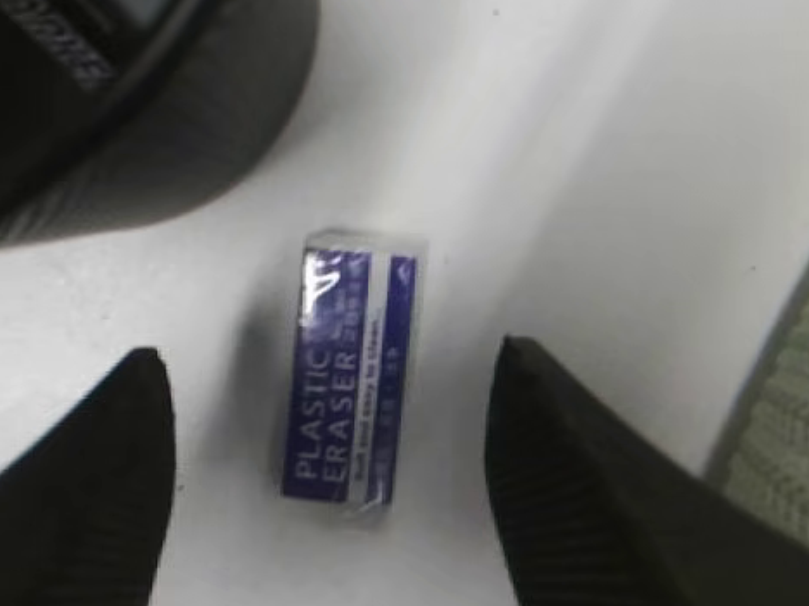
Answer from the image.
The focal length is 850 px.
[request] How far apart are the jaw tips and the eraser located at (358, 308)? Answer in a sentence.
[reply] That's about 1.7 cm.
